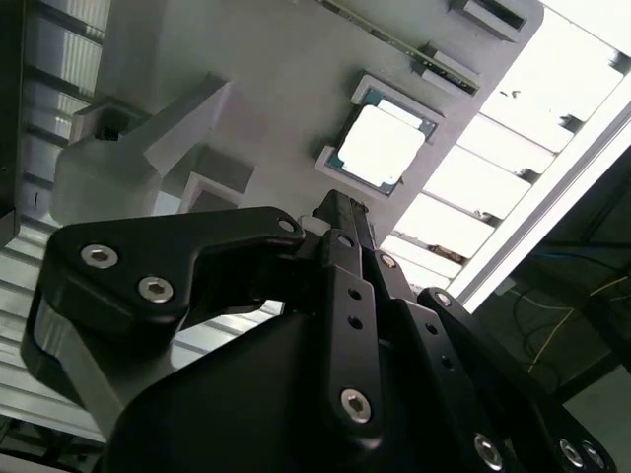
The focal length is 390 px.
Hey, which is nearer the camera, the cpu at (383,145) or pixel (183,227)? pixel (183,227)
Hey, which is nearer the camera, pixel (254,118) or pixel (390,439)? pixel (390,439)
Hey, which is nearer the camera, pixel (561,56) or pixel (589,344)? pixel (561,56)
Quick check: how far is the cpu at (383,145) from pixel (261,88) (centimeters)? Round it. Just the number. 8
